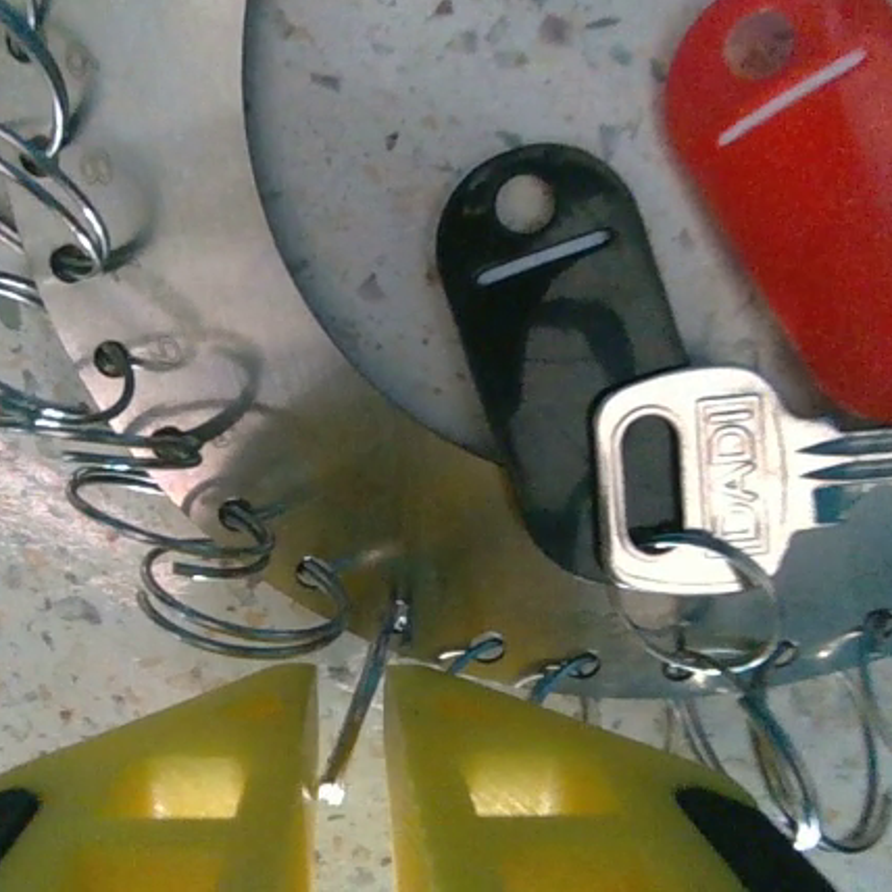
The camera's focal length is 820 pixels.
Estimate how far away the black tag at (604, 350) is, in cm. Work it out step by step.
True span ≈ 2.2 cm
Edge pixels: (479, 391), (673, 328)
Apparent span = √((673 − 479)² + (391 − 328)²) = 204 px
Distance from the camera = focal length × true span ÷ apparent span = 820 × 2.2 ÷ 204 = 8.8 cm
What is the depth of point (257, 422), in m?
0.096
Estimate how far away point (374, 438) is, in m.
0.095
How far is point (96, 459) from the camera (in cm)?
9.8
